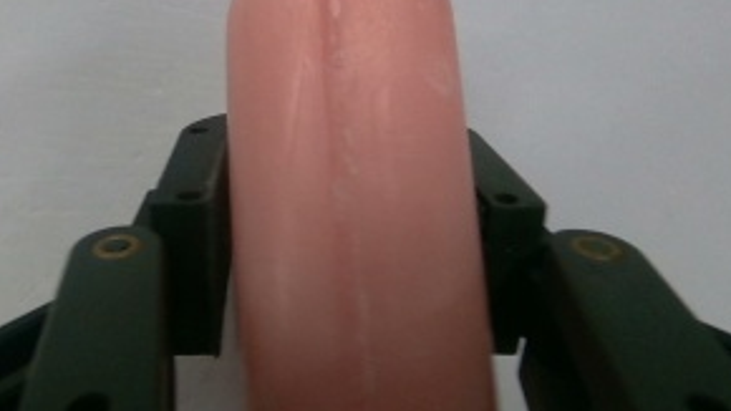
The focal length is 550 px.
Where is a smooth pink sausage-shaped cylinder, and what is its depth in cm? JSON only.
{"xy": [359, 255], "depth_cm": 6.3}
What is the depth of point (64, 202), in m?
0.112
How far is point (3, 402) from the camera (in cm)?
6.3
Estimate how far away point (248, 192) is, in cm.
6.7
